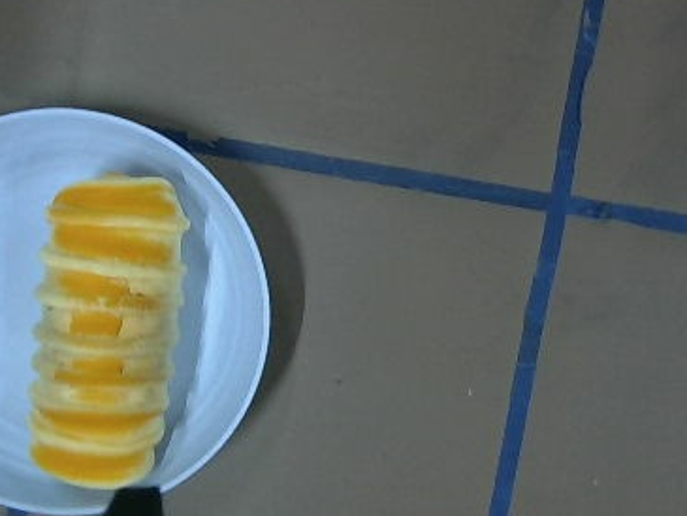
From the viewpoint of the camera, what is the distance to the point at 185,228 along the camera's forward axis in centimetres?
41.9

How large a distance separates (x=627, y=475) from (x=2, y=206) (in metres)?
0.345

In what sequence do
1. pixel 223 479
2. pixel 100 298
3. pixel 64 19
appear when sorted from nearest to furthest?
pixel 100 298 < pixel 64 19 < pixel 223 479

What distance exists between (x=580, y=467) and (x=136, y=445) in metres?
0.223

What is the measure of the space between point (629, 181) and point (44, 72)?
29.8 cm

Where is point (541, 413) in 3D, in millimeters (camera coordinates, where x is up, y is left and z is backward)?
(-79, -101, -452)

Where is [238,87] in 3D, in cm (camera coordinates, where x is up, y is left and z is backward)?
(8.5, 5.3, -43.2)

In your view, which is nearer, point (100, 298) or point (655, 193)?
point (100, 298)

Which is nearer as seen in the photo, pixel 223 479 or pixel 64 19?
pixel 64 19

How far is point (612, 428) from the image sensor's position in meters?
0.452

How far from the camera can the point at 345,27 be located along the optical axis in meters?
0.425

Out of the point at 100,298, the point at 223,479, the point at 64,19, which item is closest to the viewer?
the point at 100,298

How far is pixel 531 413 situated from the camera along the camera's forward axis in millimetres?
452

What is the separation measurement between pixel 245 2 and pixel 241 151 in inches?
2.90

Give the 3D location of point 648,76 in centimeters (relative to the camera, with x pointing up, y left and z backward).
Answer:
(9.0, -15.1, -42.3)

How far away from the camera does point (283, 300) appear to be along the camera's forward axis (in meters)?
0.449

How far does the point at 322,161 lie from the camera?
0.436 meters

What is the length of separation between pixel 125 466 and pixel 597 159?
272mm

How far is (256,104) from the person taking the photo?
1.422ft

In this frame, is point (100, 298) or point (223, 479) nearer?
point (100, 298)

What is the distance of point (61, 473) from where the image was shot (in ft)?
1.377

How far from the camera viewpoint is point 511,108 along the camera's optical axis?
16.85 inches

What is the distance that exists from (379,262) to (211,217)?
0.087 metres
